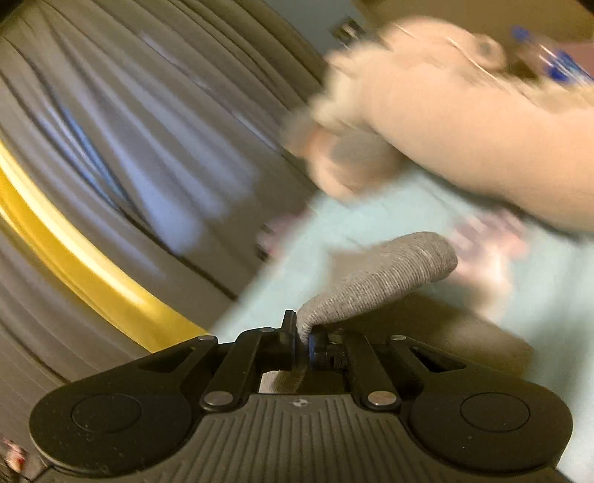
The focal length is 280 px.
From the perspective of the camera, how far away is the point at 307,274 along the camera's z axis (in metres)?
0.431

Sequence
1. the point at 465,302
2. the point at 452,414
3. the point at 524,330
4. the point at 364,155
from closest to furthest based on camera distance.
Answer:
the point at 452,414, the point at 524,330, the point at 465,302, the point at 364,155

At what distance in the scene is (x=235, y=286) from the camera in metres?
1.256

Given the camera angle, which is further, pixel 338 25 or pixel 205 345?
pixel 338 25

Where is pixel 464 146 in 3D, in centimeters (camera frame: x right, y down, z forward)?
(14.5, -9.7, 20.8)

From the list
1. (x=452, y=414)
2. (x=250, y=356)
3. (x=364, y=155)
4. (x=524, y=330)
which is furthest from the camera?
(x=364, y=155)

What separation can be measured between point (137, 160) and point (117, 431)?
4.012 feet

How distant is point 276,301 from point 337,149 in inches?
10.01

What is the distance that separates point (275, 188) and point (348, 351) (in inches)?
47.66

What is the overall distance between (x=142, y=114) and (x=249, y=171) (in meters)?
0.559

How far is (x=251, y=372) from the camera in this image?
0.232 feet

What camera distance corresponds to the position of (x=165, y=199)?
1.066m

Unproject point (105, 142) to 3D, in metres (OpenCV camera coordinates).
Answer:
(-0.833, -0.472, 0.890)

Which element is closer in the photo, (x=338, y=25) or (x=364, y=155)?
(x=364, y=155)

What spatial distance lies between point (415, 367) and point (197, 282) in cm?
119.2

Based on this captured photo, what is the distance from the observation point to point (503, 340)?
168 millimetres

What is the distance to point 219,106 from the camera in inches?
41.21

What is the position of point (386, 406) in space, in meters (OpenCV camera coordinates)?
(0.019, 0.034, 0.054)

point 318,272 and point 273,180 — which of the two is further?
point 273,180

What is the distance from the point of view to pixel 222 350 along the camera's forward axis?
0.272ft

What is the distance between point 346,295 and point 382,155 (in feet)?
1.024

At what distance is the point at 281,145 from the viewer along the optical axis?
3.908ft

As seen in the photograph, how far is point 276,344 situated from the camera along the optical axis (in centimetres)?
9.5
